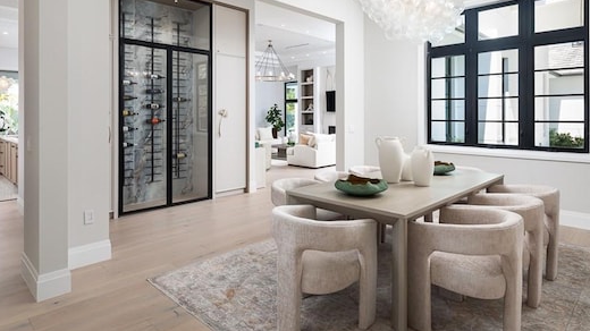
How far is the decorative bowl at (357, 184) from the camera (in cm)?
239.1
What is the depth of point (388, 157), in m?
2.81
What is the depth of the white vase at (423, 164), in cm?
266.6
